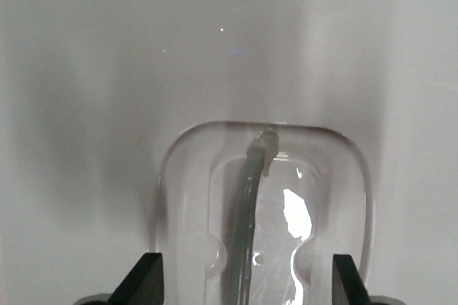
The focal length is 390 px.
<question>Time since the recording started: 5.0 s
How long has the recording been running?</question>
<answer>5.0 seconds</answer>
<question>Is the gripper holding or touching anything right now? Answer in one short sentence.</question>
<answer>No, the gripper's fingers are open and don't appear to be holding anything.</answer>
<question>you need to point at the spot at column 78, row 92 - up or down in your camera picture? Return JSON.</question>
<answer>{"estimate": "up"}</answer>
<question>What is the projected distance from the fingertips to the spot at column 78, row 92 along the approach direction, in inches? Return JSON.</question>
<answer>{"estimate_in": 0.7}</answer>
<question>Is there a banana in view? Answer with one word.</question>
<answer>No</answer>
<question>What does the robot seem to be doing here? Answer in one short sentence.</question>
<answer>It seems to be reaching toward a clear plastic container with a long, thin greenish-grey object in it, perhaps to pick something up.</answer>
